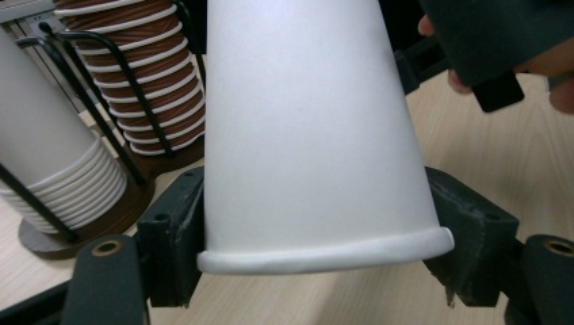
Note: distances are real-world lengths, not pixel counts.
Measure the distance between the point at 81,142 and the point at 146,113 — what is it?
0.05m

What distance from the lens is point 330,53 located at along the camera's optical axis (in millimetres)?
67

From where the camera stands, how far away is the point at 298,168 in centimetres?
6.2

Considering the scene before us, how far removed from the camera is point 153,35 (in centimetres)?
22.6

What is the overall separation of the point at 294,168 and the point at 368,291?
135mm

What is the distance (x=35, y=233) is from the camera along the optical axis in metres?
0.23

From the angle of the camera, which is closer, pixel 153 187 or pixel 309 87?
pixel 309 87

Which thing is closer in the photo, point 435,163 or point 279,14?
point 279,14

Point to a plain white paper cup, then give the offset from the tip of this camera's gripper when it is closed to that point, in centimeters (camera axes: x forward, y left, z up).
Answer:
(312, 136), offset (-5.1, 0.4, 1.3)

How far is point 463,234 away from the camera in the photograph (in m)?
0.07

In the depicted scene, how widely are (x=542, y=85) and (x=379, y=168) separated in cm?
34.7

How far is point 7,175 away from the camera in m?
0.17

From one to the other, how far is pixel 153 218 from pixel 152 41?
20.3 cm

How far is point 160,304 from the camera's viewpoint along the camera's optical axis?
2.83 inches

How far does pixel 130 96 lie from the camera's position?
0.24 metres

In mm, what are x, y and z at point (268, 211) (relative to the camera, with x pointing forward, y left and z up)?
(63, 4, -10)

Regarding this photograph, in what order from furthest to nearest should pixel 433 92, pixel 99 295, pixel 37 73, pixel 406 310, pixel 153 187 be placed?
pixel 433 92, pixel 153 187, pixel 37 73, pixel 406 310, pixel 99 295

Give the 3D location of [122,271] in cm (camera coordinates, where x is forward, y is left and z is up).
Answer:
(5.8, 3.3, -2.2)
